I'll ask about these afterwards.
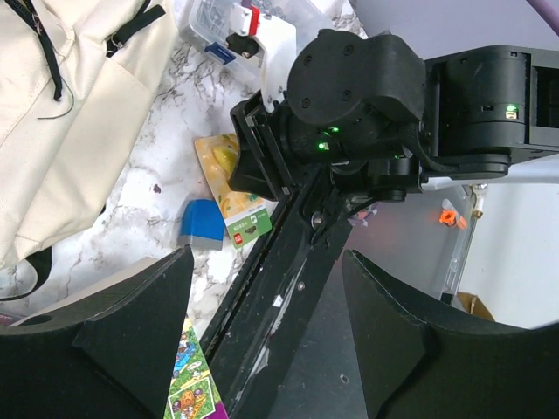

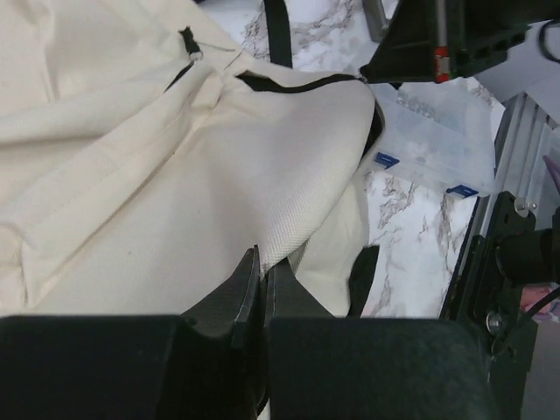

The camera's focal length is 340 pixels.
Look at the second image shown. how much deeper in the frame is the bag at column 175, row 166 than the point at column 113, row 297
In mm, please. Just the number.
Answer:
42
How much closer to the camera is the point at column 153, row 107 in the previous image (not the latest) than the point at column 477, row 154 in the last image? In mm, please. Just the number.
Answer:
84
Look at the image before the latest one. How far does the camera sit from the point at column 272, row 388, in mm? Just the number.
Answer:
455
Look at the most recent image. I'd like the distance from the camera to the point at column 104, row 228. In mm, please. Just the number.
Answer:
258
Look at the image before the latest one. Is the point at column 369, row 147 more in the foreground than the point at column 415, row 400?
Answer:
no
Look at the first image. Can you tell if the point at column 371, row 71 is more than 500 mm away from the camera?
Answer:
no
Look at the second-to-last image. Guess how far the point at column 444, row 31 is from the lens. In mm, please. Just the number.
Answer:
587
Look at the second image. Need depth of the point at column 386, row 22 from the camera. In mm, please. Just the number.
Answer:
440
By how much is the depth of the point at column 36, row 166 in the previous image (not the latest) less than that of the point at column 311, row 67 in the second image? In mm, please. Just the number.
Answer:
159
